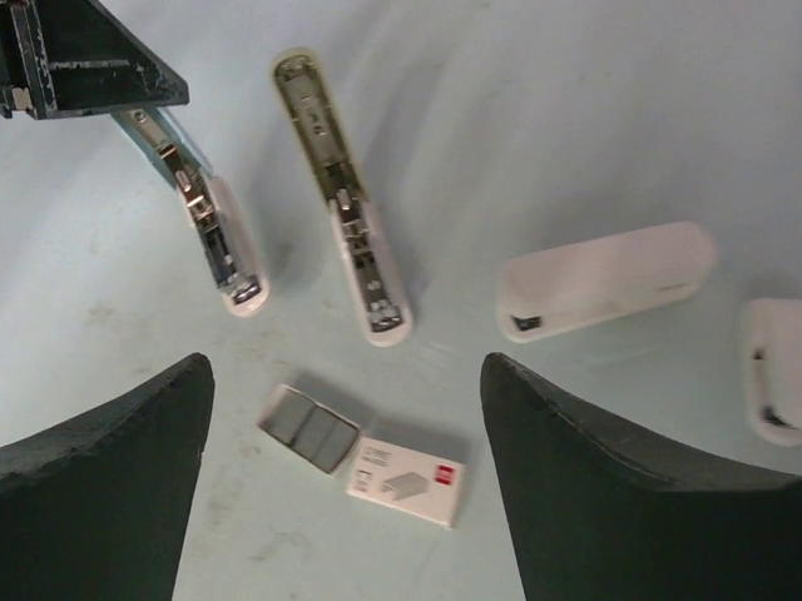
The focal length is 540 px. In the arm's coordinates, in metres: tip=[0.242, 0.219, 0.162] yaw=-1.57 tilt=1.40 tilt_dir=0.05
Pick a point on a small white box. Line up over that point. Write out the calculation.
Small white box: pixel (410, 481)
Spot straight below the gripper: (430, 468)
Error right in the image ≈ -0.010 m
Error up in the image ≈ -0.005 m
Image right, in the arm's axes = (cos(yaw), sin(yaw)) = (cos(-1.57), sin(-1.57)) = (0.001, -1.000)
Image up, in the arm's axes = (-sin(yaw), cos(yaw)) = (1.000, 0.001)
Move = error right × image right + error up × image up = -0.010 × (0.001, -1.000) + (-0.005) × (1.000, 0.001) = (-0.005, 0.010) m
Goal = tip + move = (0.242, 0.219) + (-0.005, 0.010) = (0.237, 0.229) m
Distance to move = √((-0.005)² + 0.010²) = 0.011 m
Lined up already (within 0.02 m)? 0.011 < 0.02, so yes
